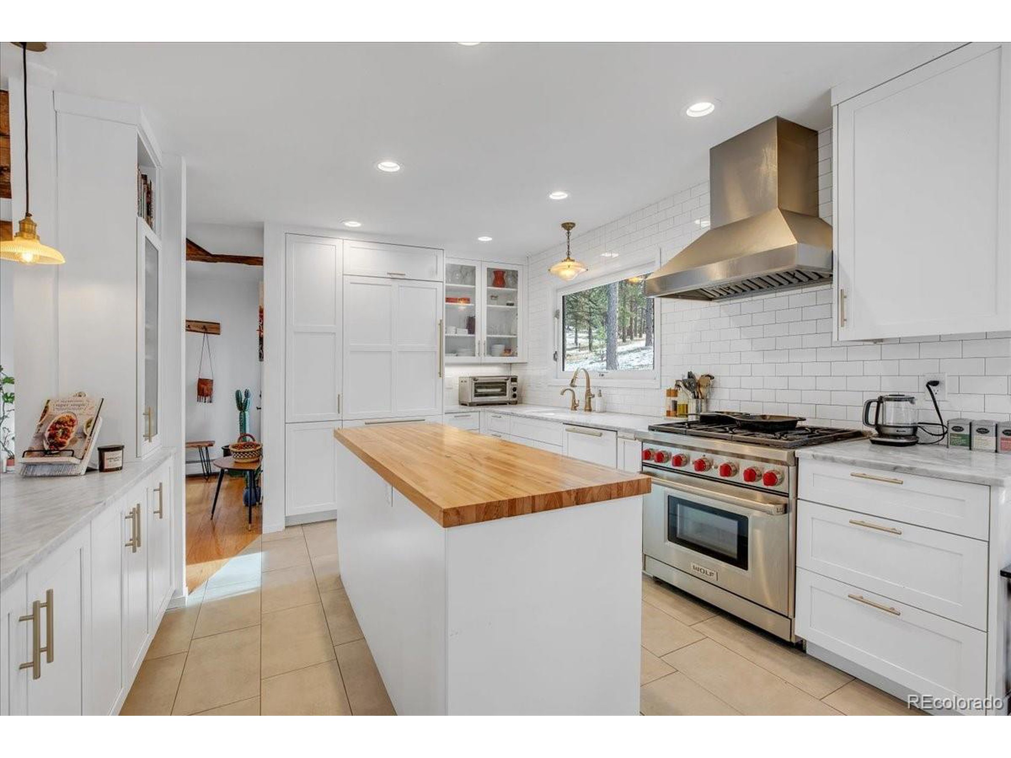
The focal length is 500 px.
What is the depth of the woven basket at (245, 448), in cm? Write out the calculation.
Opposite edges: (228, 448), (262, 448)
Actual size ≈ 31.4 cm
Apparent size = 262 − 228 = 34 px
Distance = focal length × actual size / apparent size = 500 × 31.4 / 34 = 461.8 cm
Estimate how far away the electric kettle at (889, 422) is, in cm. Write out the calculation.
Opposite edges: (861, 418), (917, 418)
Actual size ≈ 24.5 cm
Apparent size = 917 − 861 = 56 px
Distance = focal length × actual size / apparent size = 500 × 24.5 / 56 = 218.8 cm
